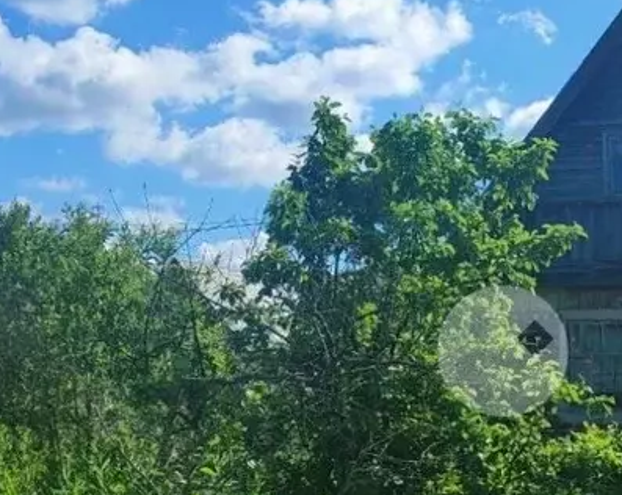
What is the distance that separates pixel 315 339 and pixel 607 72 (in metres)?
9.52

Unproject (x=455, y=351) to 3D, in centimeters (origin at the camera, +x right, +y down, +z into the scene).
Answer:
(125, 90, 866)

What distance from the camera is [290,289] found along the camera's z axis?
28.4 feet

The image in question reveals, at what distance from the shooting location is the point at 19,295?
3790 cm

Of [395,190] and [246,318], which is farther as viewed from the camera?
[395,190]

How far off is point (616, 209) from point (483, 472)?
7.99 meters

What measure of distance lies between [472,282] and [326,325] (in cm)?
180

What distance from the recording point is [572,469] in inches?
315

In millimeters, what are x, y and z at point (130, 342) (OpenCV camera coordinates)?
(-1590, 863, 9430)

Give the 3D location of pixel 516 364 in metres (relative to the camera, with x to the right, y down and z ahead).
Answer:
(1.90, 1.08, 9.19)

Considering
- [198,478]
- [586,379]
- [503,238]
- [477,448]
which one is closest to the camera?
[198,478]

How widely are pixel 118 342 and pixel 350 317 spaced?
284cm

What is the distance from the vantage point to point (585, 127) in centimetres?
1553

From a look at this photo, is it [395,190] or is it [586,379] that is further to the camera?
[586,379]

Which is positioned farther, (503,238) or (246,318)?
(503,238)

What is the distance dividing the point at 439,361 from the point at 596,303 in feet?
23.4

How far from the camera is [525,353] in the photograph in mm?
9323

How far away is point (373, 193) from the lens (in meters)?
10.0

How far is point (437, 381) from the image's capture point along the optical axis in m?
8.29

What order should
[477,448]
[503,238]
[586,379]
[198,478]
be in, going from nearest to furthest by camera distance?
1. [198,478]
2. [477,448]
3. [503,238]
4. [586,379]

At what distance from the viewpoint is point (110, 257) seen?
36.9 meters

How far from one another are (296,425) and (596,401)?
2.96 metres

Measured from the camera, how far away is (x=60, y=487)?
6.56m
